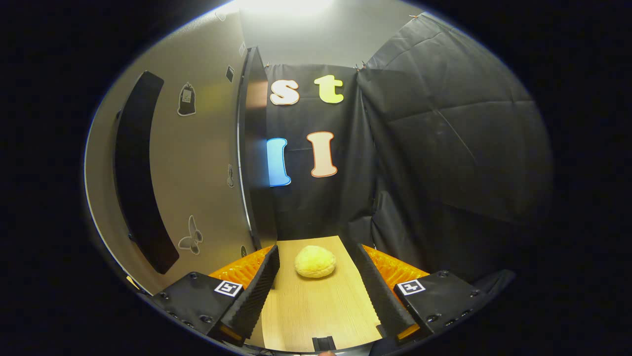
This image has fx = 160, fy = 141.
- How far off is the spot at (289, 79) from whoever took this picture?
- 0.809 m
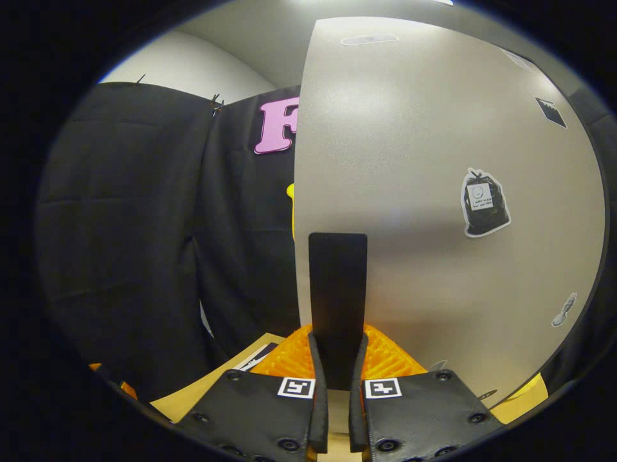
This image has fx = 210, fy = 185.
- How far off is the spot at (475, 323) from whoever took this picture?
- 0.105 m
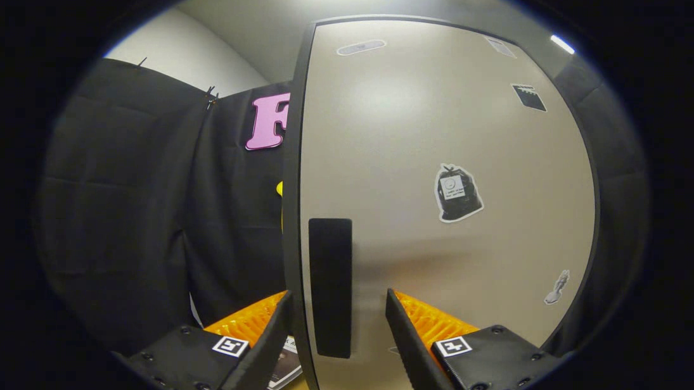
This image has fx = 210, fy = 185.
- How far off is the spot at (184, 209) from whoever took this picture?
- 0.745 m
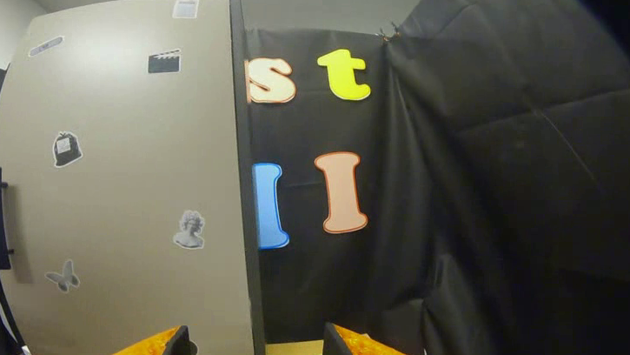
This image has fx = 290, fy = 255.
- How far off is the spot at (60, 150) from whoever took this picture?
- 0.236 m
